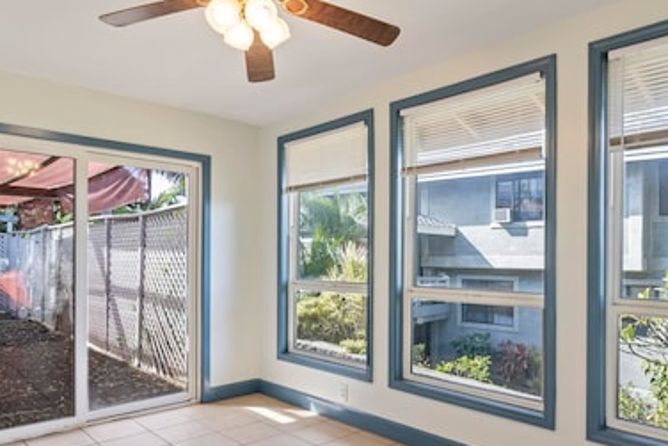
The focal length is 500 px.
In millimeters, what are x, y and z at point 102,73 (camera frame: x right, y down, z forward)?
(-1529, -974, 3532)

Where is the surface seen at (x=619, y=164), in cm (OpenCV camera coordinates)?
(143, -29, 247)

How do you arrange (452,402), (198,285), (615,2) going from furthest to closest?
(198,285) → (452,402) → (615,2)

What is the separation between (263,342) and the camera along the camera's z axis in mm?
4607

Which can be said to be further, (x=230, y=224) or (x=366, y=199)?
(x=230, y=224)

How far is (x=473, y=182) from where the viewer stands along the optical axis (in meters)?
3.13

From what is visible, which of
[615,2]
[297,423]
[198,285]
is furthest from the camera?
[198,285]

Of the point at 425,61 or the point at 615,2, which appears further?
the point at 425,61

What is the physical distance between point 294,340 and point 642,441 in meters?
2.83

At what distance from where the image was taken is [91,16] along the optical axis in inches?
108

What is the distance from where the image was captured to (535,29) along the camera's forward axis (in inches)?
108

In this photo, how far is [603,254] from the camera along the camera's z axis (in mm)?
2449

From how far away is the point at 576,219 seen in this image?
2.52 m

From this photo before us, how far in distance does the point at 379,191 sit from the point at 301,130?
43.1 inches

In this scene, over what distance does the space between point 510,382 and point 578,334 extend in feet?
1.93

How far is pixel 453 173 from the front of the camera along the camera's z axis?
10.6ft

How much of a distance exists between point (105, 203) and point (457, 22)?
9.74ft

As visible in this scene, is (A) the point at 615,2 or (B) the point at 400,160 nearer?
(A) the point at 615,2

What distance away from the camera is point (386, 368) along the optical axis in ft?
11.2

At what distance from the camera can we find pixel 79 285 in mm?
3773

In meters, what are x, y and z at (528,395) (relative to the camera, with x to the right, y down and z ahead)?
(1.12, 1.00, 2.77)

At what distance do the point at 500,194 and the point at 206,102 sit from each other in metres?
2.41

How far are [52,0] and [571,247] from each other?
2.82m
